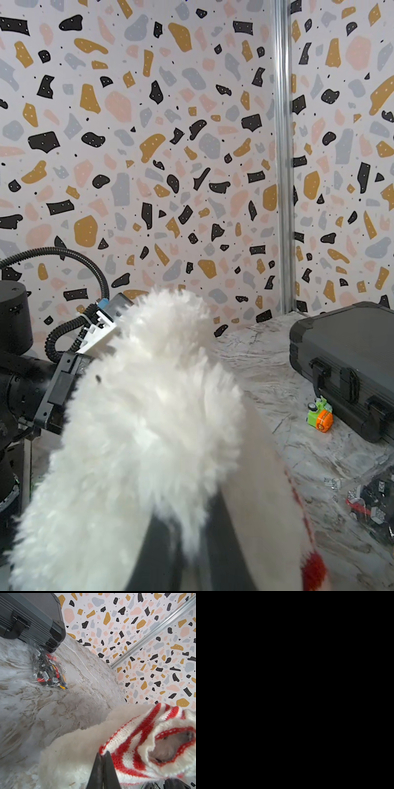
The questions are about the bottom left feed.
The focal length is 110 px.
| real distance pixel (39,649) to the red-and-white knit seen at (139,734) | 13 inches |
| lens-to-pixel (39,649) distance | 12 inches |
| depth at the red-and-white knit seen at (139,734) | 4 inches |
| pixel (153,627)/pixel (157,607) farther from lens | pixel (153,627) |
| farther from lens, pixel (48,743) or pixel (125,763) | pixel (48,743) |
